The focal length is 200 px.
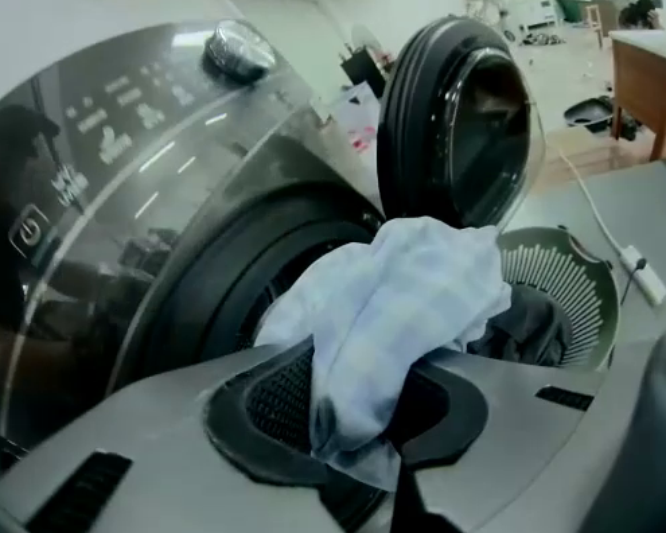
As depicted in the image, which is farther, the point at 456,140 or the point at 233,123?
the point at 456,140

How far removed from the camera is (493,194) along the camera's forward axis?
13.22 inches

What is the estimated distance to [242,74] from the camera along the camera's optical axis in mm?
115

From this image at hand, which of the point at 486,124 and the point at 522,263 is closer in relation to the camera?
the point at 486,124

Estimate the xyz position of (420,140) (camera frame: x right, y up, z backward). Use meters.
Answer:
(0.112, 0.157, -0.215)

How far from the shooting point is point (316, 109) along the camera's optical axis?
20.9cm

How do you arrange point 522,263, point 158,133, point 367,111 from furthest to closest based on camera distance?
1. point 367,111
2. point 522,263
3. point 158,133

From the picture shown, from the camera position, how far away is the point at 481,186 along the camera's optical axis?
0.306 meters

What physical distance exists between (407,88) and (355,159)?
4.95 inches

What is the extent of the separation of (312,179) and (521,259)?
0.543 meters

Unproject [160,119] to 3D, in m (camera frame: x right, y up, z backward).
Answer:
(-0.102, 0.081, -0.078)

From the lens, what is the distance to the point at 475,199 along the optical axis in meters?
0.316

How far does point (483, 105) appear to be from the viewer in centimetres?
20.9

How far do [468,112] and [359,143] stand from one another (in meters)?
0.707

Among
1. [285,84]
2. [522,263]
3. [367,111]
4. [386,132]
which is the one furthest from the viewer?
[367,111]

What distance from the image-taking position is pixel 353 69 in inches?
73.05

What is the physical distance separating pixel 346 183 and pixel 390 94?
0.131 meters

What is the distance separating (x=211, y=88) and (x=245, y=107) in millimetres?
31

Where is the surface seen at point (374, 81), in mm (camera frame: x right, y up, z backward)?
(531, 2335, -1923)

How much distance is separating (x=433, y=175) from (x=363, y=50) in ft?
9.249

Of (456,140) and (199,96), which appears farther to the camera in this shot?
(456,140)

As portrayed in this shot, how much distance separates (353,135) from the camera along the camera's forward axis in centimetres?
126.4

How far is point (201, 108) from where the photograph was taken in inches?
3.88
